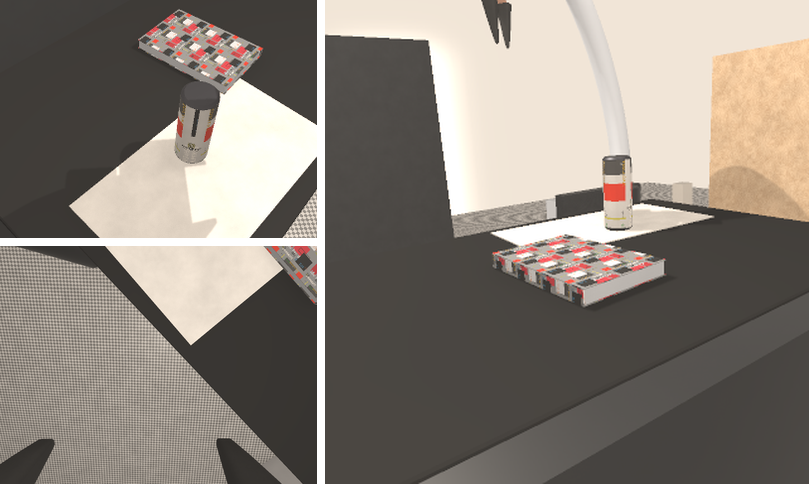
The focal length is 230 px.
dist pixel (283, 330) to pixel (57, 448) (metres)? 1.50 m
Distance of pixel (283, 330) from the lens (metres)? 0.42 m
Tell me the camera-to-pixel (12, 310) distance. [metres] 1.23 m
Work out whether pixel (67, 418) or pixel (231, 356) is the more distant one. pixel (67, 418)
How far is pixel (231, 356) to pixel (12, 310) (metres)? 1.23 m
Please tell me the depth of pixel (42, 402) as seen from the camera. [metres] 1.39 m
